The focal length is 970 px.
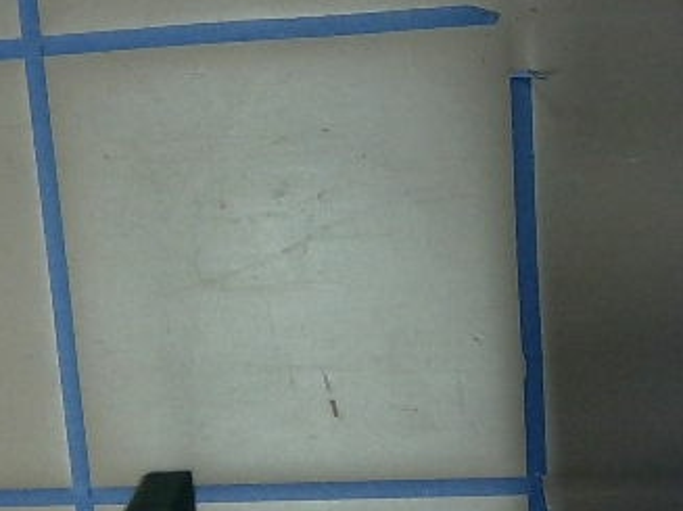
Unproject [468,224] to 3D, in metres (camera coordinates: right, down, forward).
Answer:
(0.063, -0.015, 0.474)

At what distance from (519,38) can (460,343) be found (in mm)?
154

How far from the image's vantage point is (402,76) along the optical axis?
0.463 m

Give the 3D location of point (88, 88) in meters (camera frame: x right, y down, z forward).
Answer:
(-0.126, -0.084, 0.487)

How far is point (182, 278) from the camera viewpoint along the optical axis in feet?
1.643

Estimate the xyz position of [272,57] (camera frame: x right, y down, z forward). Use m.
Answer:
(-0.034, -0.097, 0.470)

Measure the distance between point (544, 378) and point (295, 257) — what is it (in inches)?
5.46

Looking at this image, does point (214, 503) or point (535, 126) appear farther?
point (214, 503)

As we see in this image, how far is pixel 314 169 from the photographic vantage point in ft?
1.572

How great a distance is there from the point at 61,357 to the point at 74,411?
3.0 centimetres

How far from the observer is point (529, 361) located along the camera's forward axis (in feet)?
1.588

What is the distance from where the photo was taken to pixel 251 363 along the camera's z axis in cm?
50.5

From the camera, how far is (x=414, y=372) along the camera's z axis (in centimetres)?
49.4

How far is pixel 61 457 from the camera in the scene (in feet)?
1.744

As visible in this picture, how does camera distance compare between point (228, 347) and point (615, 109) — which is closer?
point (615, 109)

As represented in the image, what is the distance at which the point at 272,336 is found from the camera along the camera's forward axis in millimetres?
501

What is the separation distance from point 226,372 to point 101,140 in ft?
0.441

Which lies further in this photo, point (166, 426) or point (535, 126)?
point (166, 426)

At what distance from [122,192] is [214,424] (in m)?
0.129

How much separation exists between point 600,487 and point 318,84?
24.7 centimetres

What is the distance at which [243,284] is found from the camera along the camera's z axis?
497 millimetres
